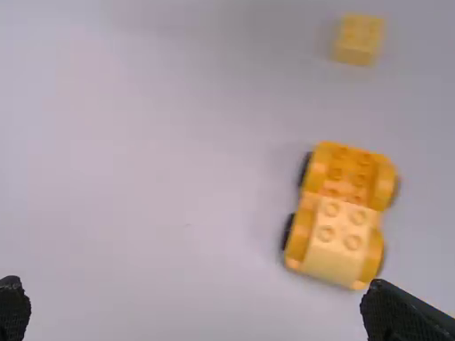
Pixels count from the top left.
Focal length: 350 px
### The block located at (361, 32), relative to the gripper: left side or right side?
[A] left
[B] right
[B]

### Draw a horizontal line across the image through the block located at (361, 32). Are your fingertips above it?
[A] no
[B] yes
[A]

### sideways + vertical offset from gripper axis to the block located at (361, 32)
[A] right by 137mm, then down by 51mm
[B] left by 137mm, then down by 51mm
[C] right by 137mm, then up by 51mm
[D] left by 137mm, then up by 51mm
[C]

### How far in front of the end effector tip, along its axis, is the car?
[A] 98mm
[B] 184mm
[A]

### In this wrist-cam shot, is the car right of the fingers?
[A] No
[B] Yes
[B]

